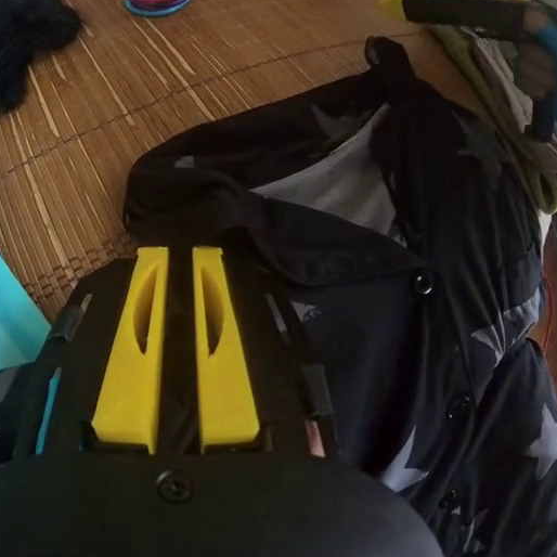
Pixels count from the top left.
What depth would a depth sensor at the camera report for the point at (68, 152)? Approximately 17.5 cm
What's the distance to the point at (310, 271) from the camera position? Approximately 19.0 cm
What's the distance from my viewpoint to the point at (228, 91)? Approximately 22.5 cm
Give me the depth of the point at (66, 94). Approximately 17.9 cm
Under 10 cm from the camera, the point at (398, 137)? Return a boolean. False
